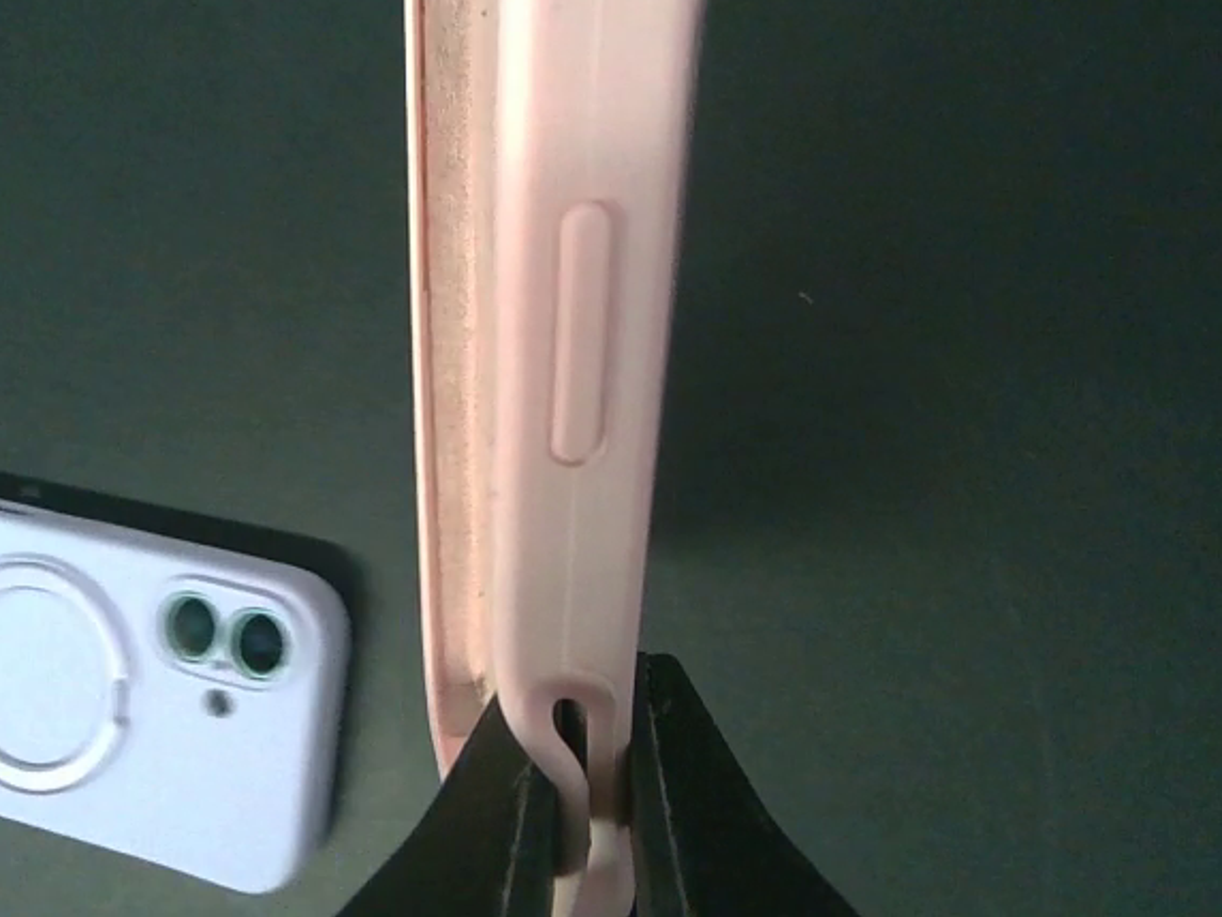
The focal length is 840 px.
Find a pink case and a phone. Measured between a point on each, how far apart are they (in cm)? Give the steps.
Pink case: pixel (558, 3), depth ≈ 4.8 cm
Phone: pixel (116, 687), depth ≈ 19.8 cm
Gap in the image plane ≈ 13.9 cm
Depth gap = 19.8 − 4.8 = 15.0 cm
Straight-line distance = √(gap in the image plane² + depth gap²) = √(13.9² + 15.0²) = 20.5 cm
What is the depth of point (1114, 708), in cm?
15.9
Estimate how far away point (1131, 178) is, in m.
0.155
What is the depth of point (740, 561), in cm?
17.4
